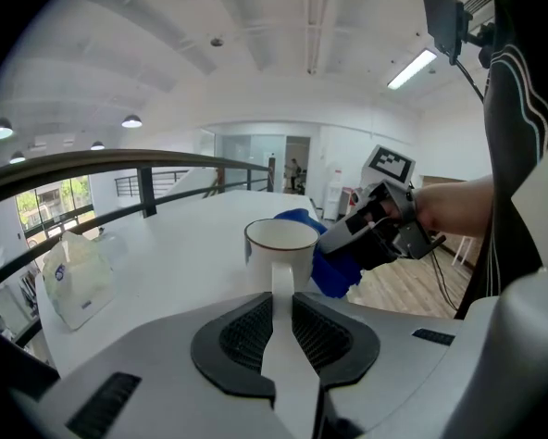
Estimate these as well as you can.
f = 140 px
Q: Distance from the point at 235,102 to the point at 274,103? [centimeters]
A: 94.3 centimeters.
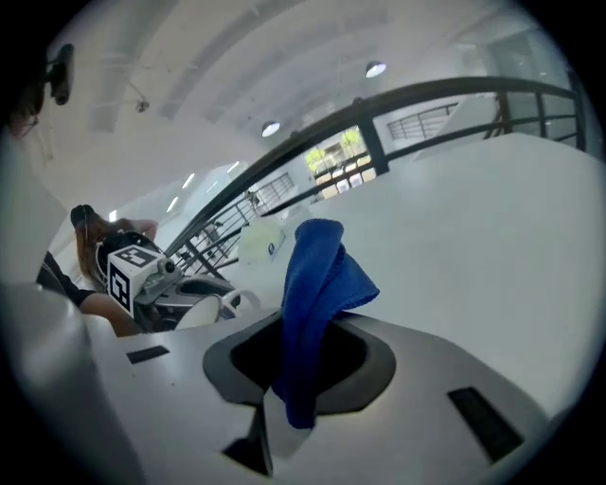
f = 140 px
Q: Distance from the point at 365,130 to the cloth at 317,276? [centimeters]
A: 62.8 centimeters.
